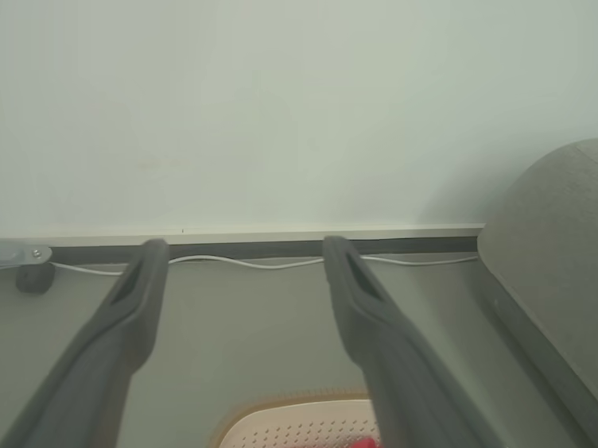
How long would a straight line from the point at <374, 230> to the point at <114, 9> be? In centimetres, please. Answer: My estimate is 58.2 centimetres.
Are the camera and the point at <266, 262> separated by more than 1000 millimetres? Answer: No.
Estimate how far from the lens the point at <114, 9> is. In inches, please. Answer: 17.8 inches, roughly.
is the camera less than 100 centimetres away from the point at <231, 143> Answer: Yes.
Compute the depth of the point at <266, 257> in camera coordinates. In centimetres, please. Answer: The depth is 77.4 centimetres.
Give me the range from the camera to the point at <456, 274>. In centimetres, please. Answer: About 83.0 centimetres.
